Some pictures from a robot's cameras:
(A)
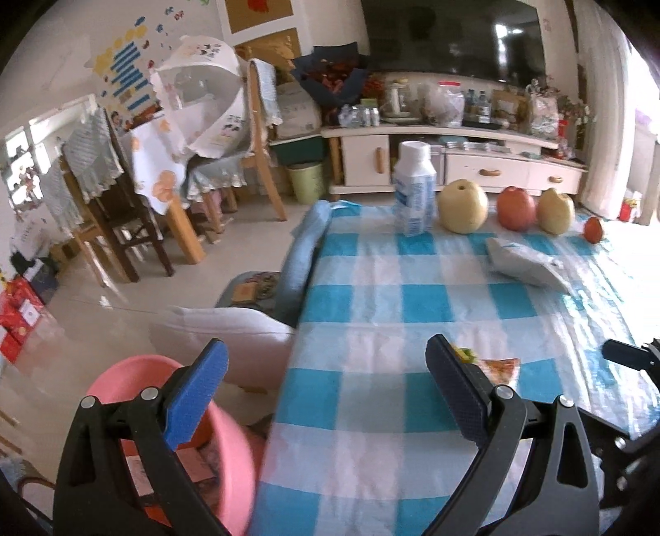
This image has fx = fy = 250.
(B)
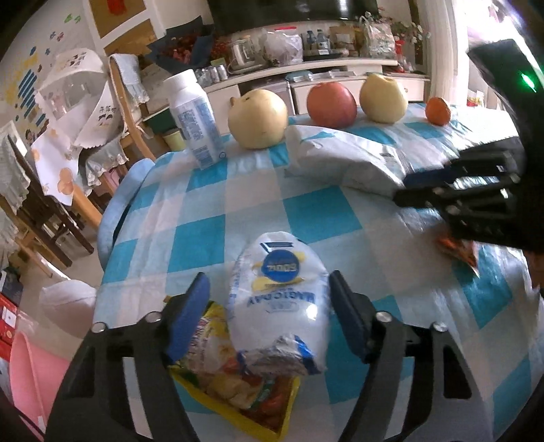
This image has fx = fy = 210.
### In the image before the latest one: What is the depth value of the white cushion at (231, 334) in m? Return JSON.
{"result_m": 0.264}

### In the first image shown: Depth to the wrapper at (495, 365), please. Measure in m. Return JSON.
{"result_m": 0.172}

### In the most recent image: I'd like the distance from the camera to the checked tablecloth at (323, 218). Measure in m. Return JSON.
{"result_m": 0.166}

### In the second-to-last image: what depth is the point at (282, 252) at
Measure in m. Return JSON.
{"result_m": 1.178}

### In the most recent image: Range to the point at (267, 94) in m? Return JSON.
{"result_m": 0.228}

